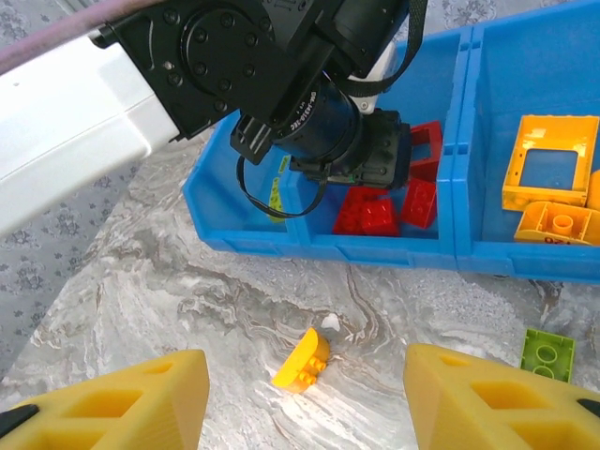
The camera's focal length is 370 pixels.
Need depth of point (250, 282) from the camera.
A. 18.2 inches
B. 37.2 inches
A
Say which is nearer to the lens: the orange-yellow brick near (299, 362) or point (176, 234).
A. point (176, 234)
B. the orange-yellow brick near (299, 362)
B
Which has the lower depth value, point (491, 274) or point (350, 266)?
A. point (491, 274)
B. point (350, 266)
A
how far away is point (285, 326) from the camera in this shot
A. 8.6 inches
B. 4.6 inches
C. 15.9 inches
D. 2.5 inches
C
